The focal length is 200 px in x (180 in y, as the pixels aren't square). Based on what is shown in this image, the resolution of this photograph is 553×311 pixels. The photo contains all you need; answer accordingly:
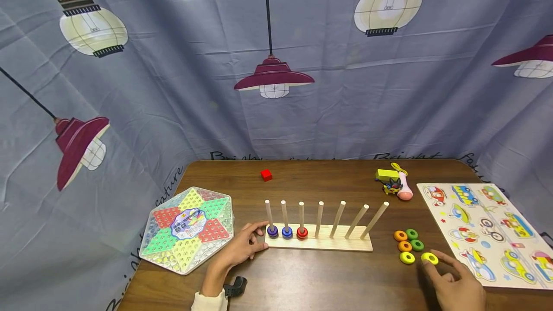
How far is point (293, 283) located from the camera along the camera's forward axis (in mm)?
485

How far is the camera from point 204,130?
692 mm

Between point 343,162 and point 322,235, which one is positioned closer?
point 322,235

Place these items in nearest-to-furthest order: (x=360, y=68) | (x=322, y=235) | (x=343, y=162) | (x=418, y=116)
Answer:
(x=360, y=68)
(x=322, y=235)
(x=418, y=116)
(x=343, y=162)

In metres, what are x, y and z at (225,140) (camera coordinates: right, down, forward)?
(-0.168, -0.060, 0.736)

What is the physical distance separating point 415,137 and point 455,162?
209 millimetres

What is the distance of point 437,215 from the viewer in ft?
1.883

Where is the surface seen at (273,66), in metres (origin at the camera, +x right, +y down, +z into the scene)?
(0.004, -0.240, 0.491)

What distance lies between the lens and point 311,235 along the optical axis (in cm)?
55.4

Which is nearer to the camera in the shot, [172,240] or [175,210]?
[172,240]

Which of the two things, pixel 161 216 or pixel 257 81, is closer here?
pixel 257 81

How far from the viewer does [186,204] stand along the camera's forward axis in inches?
25.86

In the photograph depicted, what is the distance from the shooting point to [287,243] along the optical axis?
1.793 feet

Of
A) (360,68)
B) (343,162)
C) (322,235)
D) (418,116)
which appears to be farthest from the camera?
(343,162)

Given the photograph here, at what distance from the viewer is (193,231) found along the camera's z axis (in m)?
0.584

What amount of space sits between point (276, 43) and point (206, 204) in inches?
21.17

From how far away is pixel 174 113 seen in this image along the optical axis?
2.044 feet

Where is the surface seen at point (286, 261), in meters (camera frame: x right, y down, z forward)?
(0.039, 0.301, 0.522)

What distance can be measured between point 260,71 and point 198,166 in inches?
18.30

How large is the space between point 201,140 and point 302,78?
0.423m

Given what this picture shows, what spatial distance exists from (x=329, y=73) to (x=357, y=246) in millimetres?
496

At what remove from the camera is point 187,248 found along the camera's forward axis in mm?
554

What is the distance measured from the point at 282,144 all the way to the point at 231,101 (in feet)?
0.785
